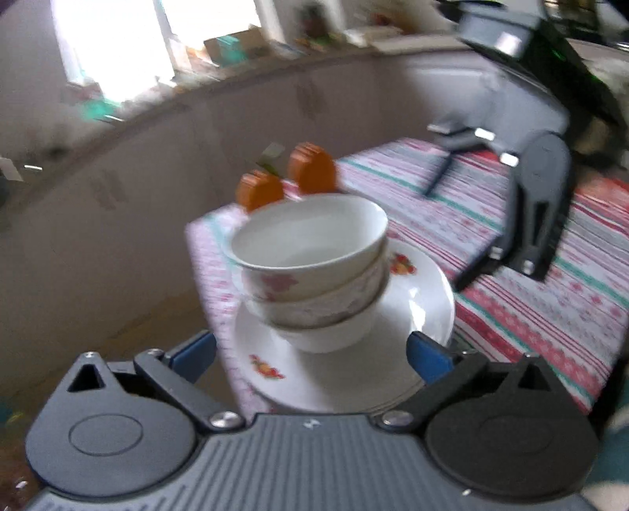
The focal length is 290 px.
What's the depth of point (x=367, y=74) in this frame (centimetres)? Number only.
107.1
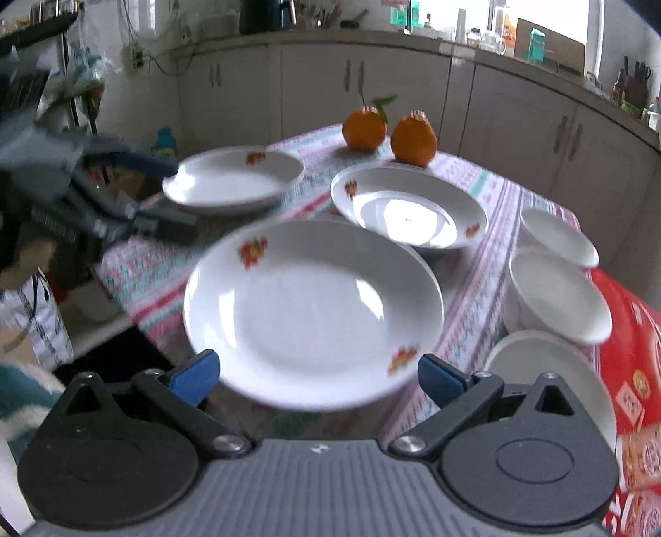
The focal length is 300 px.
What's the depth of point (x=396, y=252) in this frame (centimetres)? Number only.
24.7
